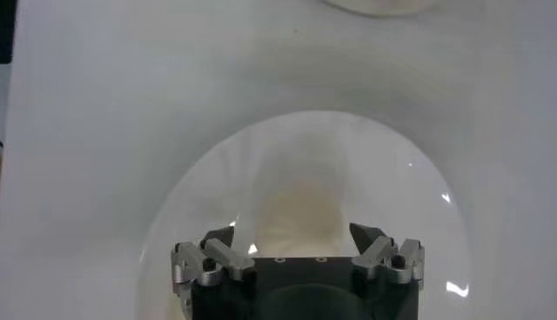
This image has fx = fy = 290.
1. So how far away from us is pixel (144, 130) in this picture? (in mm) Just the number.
231
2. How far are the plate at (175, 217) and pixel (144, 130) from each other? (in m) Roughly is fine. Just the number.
0.07
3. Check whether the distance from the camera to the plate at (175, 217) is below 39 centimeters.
yes
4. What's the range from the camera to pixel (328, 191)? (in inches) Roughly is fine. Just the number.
10
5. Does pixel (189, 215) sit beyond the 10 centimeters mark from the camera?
yes
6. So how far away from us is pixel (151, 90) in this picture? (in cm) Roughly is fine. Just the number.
23
